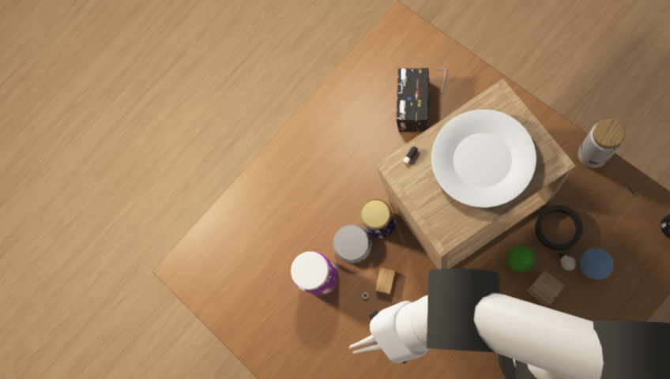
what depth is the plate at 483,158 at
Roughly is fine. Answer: around 1.1 m
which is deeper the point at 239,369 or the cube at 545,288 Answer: the point at 239,369
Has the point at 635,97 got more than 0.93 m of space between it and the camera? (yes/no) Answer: yes
